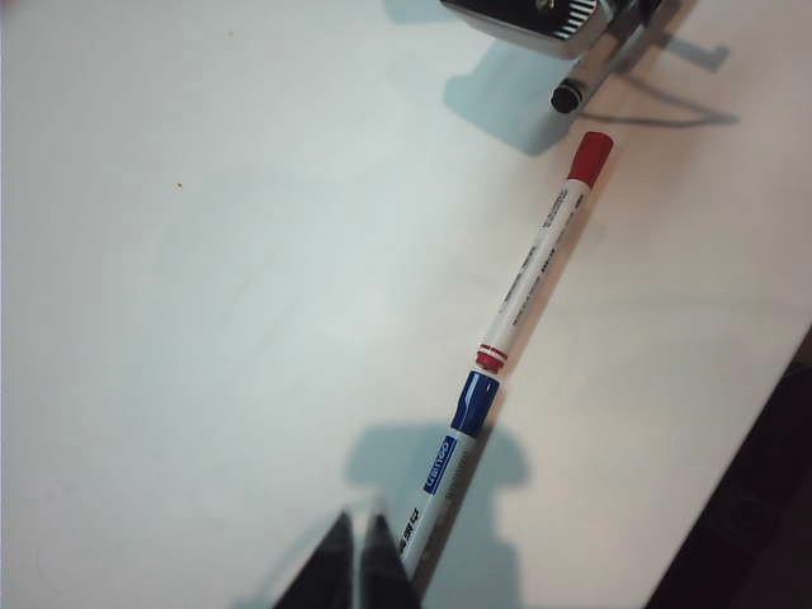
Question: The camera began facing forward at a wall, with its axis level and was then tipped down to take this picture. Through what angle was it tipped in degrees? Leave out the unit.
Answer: 69

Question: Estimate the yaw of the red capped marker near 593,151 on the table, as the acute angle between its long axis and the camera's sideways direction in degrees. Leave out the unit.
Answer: 61

